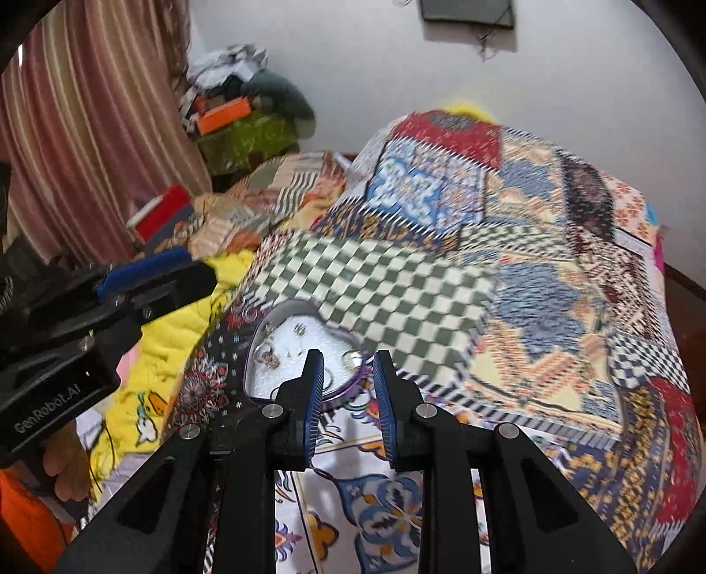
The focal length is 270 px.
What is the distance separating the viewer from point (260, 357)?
217 mm

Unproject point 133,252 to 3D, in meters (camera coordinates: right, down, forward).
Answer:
(-1.211, -0.228, 1.210)

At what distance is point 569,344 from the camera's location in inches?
7.18

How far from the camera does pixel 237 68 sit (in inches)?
37.39

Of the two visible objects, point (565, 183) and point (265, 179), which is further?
point (265, 179)

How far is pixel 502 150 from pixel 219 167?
149.7 cm

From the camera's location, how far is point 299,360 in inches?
8.62

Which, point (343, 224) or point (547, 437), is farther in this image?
point (343, 224)

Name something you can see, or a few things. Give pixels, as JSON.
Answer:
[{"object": "striped curtain", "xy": [88, 133]}]

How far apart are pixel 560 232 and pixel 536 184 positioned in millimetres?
116

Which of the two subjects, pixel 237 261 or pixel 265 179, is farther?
pixel 265 179

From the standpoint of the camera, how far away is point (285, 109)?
1249 mm

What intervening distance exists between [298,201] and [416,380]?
0.733 m

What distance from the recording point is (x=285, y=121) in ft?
4.381

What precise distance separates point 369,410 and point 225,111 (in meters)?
1.416

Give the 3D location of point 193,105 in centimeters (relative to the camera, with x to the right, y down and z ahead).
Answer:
(-89.1, -109.9, 114.4)

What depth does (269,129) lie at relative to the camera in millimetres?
1269

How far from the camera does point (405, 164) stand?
450mm
